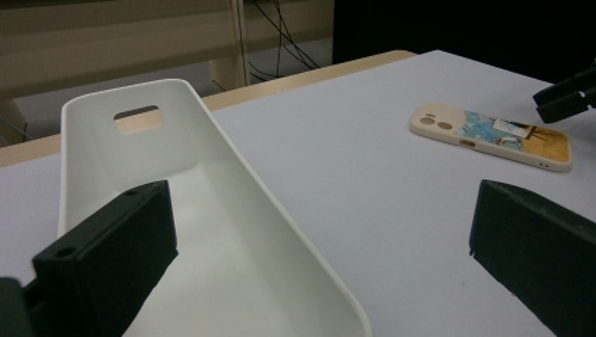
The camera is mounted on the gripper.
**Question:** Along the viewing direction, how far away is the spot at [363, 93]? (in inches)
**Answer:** 18.8

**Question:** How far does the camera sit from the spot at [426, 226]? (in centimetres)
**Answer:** 26.2

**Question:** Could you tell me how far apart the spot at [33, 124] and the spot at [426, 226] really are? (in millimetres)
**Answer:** 2316

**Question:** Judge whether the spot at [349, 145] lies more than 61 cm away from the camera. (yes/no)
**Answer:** No.

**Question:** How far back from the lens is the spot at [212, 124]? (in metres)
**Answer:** 0.214

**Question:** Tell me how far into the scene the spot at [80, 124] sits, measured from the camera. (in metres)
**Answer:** 0.250

